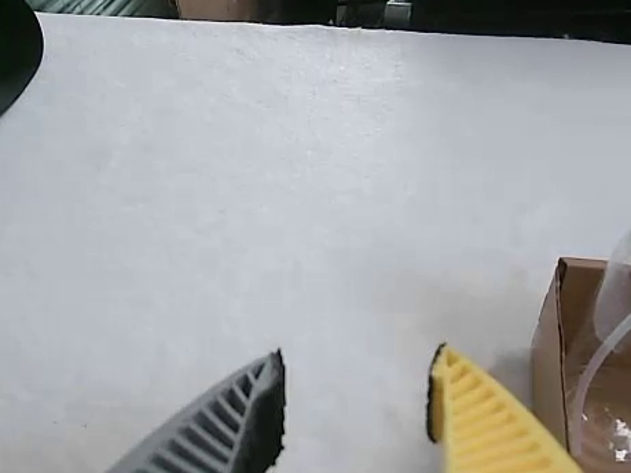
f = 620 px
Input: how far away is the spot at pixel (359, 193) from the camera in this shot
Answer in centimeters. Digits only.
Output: 34.6
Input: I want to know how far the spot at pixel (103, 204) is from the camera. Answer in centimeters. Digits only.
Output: 34.8
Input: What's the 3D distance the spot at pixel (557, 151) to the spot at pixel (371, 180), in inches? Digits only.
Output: 4.4
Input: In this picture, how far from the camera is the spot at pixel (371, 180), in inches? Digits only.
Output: 13.9
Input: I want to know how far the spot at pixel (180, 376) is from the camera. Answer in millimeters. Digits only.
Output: 266
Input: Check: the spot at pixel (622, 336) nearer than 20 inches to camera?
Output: Yep.
